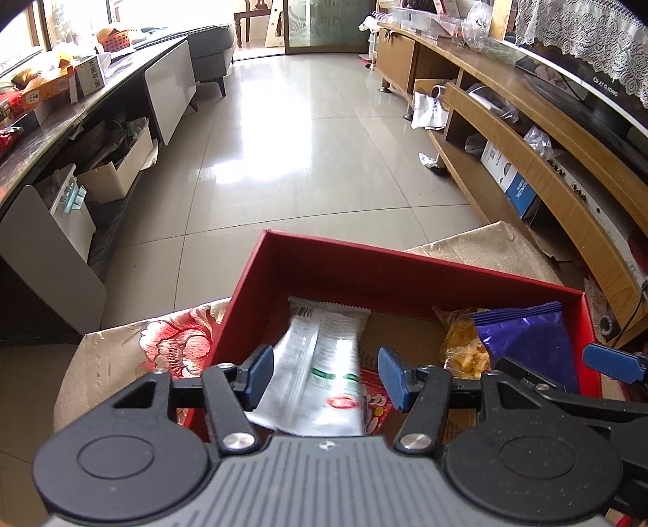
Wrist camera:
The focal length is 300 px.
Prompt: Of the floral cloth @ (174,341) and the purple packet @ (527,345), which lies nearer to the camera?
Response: The purple packet is in front.

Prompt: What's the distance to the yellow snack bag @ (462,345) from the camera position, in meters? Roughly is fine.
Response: Approximately 0.19 meters.

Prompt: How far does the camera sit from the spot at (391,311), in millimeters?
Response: It's about 254 millimeters away.

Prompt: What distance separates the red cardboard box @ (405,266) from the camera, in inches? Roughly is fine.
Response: The red cardboard box @ (405,266) sits about 8 inches away.

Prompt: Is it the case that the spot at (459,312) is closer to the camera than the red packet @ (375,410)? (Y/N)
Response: N

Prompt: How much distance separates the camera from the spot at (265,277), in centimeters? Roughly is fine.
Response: Approximately 22 centimeters.

